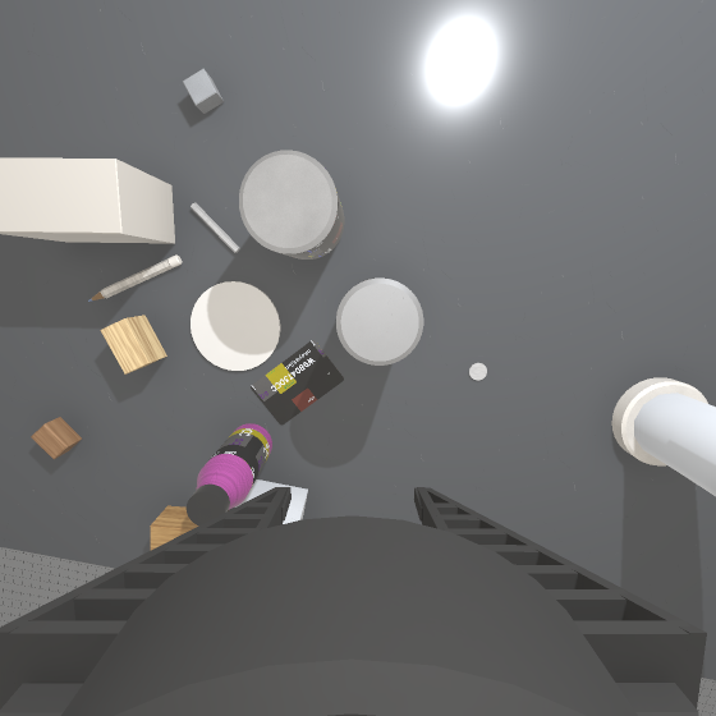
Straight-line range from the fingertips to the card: 12 inches.
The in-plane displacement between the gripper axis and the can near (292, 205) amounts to 2 inches left and 5 inches up.
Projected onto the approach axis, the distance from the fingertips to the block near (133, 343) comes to 11 inches.
